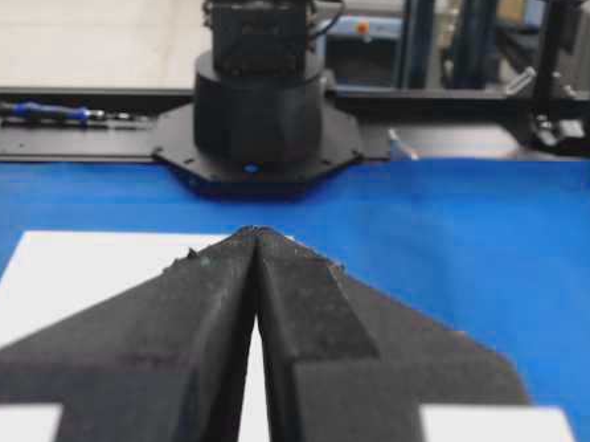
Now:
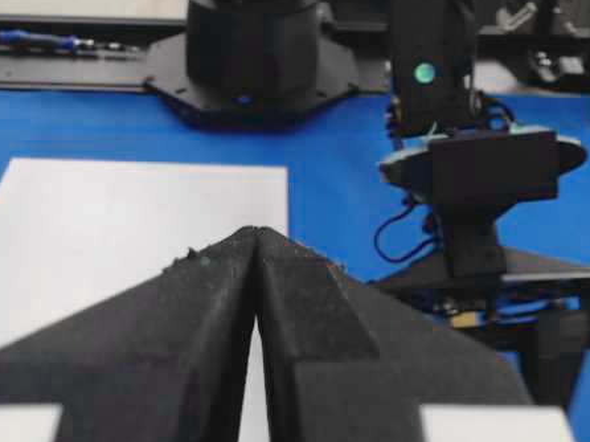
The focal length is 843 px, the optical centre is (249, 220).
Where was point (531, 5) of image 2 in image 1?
[530, 70]
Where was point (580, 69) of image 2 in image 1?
[580, 132]
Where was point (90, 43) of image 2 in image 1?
[100, 113]
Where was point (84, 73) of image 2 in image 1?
[94, 144]
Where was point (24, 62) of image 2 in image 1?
[36, 134]
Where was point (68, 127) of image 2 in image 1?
[79, 199]
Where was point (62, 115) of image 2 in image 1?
[73, 187]
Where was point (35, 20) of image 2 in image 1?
[46, 92]
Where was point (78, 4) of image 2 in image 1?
[88, 66]
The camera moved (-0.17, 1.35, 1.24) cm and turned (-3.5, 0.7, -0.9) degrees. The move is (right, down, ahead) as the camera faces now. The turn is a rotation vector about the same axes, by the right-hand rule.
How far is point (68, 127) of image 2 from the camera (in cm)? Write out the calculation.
In image 1: (79, 199)
Lens distortion: small
With the camera's turn undone = (79, 199) rotated by (3.5, -0.7, 0.9) degrees = (68, 144)
Parallax in y = 144 − 127 = 17 px
Pixels from centre = 144 − 220 = -76 px
Depth = (focal length × move down − pixels from centre × move ahead) / parallax = (843 × 1.35 − (-76) × 1.24) / 17 = (1138.05 − (-94.24)) / 17 = 1232.29 / 17 = 72.5 cm
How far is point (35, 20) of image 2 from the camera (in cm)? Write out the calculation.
In image 1: (46, 92)
Lens distortion: small
With the camera's turn undone = (46, 92) rotated by (3.5, -0.7, 0.9) degrees = (35, 35)
Parallax in y = 35 − 20 = 15 px
Pixels from centre = 35 − 220 = -185 px
Depth = (focal length × move down − pixels from centre × move ahead) / parallax = (843 × 1.35 − (-185) × 1.24) / 15 = (1138.05 − (-229.4)) / 15 = 1367.45 / 15 = 91.2 cm
